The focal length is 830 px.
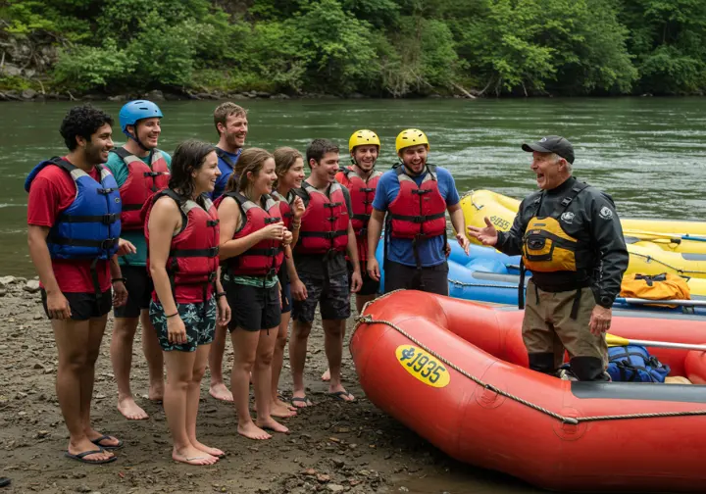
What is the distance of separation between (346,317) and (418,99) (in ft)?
73.9

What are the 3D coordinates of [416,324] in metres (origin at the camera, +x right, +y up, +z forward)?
(0.32, -0.39, 4.18)

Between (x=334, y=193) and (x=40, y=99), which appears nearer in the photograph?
(x=334, y=193)

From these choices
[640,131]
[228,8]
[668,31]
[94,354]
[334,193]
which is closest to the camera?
[94,354]

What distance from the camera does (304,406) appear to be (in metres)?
4.58

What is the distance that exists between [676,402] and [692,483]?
1.17ft

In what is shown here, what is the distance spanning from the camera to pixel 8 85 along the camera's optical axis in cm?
2188

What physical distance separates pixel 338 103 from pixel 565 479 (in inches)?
827

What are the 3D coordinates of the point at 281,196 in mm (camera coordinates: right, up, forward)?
(-370, 263, 4344)

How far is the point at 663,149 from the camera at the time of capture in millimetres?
16609

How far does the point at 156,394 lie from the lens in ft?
15.0

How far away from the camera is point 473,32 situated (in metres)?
29.7

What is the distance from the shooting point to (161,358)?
445cm

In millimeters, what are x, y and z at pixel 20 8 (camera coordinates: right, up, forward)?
(-9410, 6749, 23562)

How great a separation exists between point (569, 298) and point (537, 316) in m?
0.22

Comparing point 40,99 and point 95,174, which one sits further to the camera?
point 40,99

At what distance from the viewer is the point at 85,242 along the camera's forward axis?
355cm

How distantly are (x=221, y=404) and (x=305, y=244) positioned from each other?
99 cm

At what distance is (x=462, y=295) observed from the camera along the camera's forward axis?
242 inches

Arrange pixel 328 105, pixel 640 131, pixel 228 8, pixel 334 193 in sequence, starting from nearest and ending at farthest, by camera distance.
pixel 334 193, pixel 640 131, pixel 328 105, pixel 228 8

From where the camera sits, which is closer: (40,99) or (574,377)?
(574,377)

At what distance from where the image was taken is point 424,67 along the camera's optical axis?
90.1ft

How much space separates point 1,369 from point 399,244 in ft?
8.23
